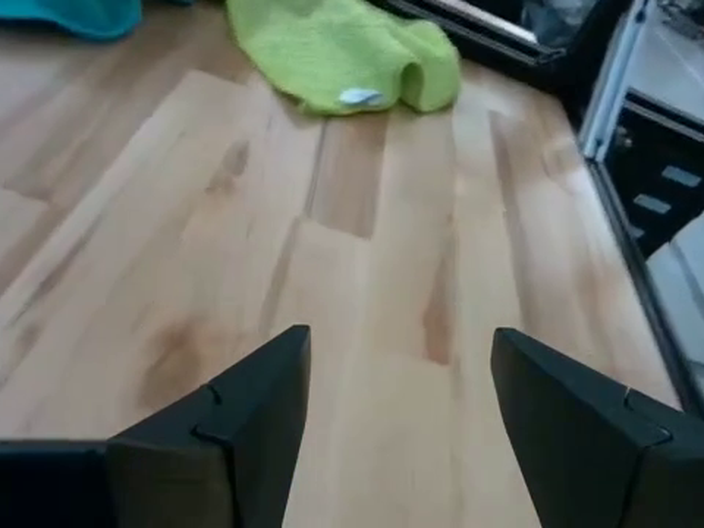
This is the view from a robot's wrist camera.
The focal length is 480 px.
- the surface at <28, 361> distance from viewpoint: 160mm.
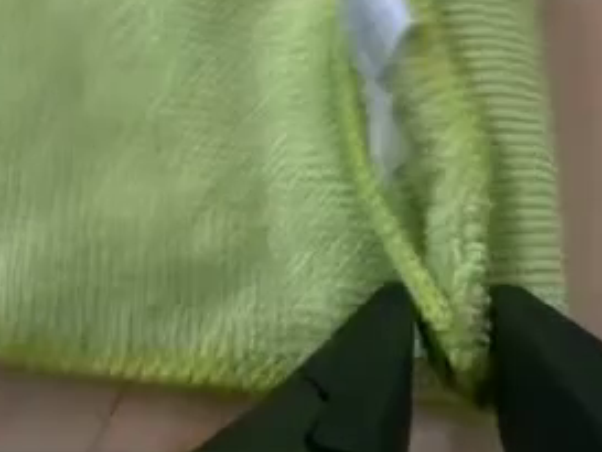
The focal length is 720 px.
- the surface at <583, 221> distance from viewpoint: 132mm.
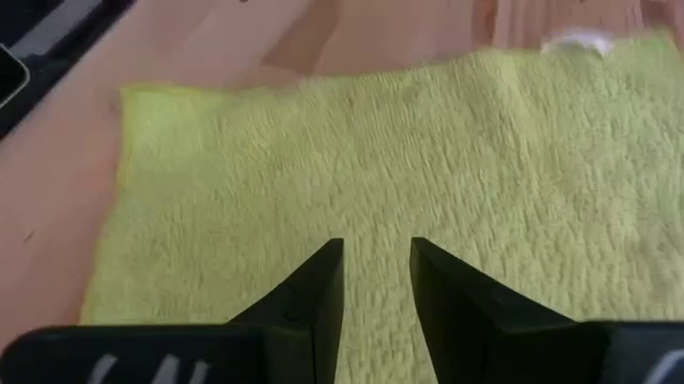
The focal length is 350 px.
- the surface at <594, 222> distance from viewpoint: 150mm.
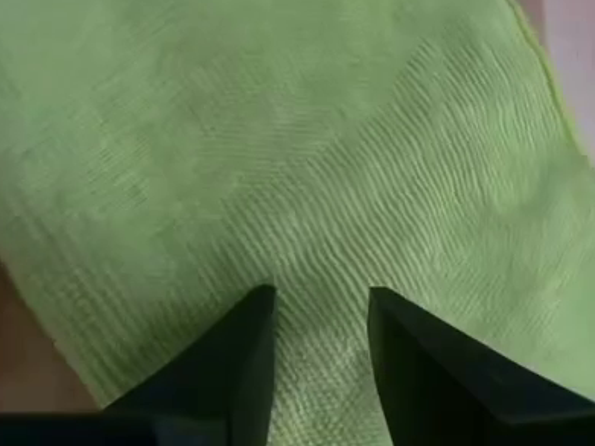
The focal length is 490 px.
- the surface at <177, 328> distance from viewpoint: 93mm.
